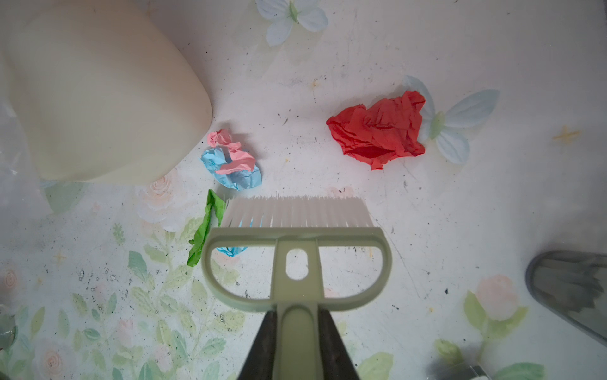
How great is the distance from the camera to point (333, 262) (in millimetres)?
274

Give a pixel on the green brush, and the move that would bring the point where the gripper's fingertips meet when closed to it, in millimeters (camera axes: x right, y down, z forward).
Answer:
[296, 237], offset (0, -34, 12)

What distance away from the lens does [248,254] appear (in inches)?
11.85

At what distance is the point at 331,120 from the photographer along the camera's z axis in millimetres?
270

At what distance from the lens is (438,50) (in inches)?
10.01

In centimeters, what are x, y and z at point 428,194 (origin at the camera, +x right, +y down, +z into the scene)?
(15.6, -0.7, 25.2)

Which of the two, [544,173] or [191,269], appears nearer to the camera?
[544,173]

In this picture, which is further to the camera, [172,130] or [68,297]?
[68,297]

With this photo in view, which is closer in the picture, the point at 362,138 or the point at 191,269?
the point at 362,138

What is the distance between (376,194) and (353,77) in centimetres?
14.5

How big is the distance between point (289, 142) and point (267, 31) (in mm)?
156

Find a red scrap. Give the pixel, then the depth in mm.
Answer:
[381,131], 243 mm

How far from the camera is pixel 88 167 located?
22.6 cm

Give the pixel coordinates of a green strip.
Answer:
(205, 230)

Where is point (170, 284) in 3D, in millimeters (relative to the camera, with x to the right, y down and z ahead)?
(-196, 119, 328)

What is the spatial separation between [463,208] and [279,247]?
24.3 centimetres

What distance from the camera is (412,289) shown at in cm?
25.2

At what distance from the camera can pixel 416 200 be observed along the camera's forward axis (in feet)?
0.836

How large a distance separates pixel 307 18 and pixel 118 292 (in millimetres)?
490

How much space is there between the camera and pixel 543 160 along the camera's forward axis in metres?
0.228
